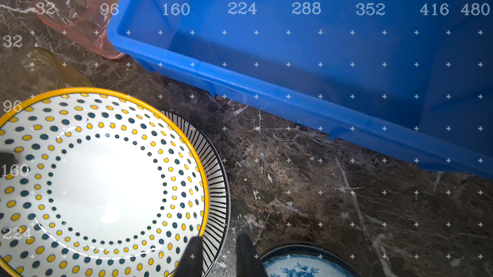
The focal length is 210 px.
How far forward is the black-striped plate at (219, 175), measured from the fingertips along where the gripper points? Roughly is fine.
11 cm
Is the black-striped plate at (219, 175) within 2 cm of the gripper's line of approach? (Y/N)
N
